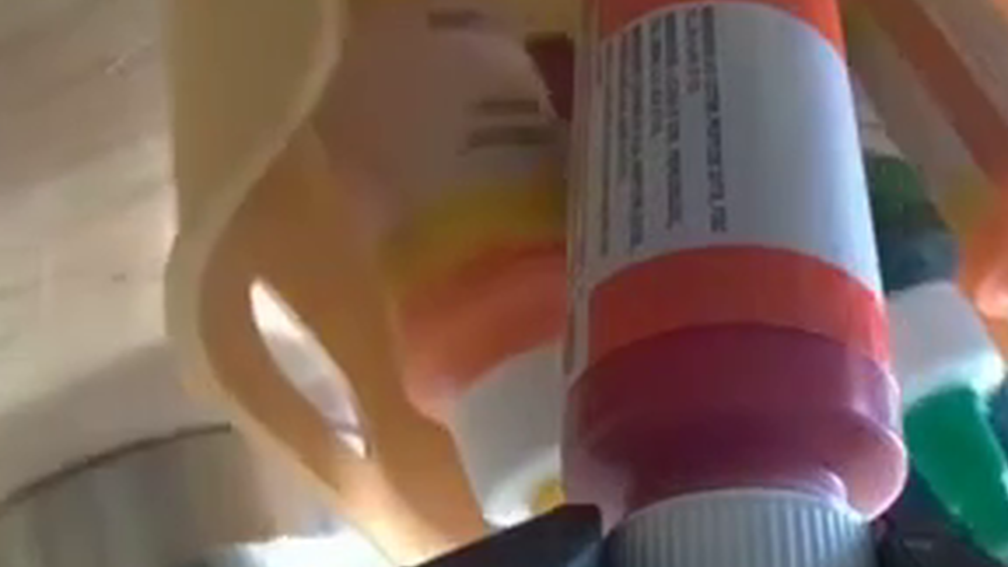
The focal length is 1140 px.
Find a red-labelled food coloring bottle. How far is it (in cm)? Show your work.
Location: (729, 428)
Endpoints: (565, 444), (901, 444)
Span in pixels = 901 - 565 = 336 px
Real span ≈ 3.1 cm
Distance from the camera = focal length * real span / span in pixels = 1140 * 3.1 / 336 = 10.5 cm
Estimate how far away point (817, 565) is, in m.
0.10
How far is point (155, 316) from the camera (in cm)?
23.8
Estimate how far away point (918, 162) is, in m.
0.20
